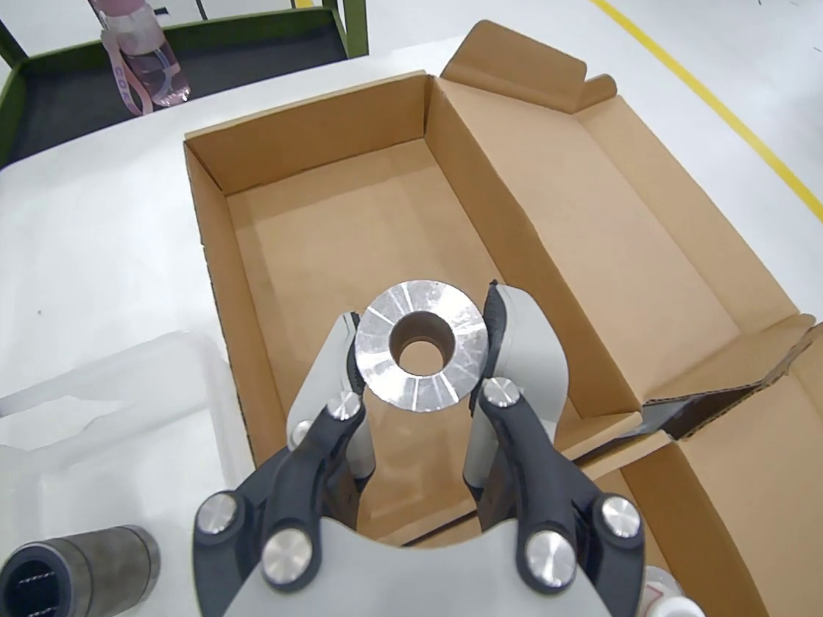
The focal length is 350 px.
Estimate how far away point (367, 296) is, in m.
0.292
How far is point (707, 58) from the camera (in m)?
1.530
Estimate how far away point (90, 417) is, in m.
0.203
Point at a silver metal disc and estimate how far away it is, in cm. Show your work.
Pixel: (458, 338)
Endpoints: (405, 408), (437, 281)
Apparent size = √((437 - 405)² + (408 - 281)²) = 131 px
Actual size ≈ 4.1 cm
Depth = focal length × actual size / apparent size = 350 × 4.1 / 131 = 11.0 cm
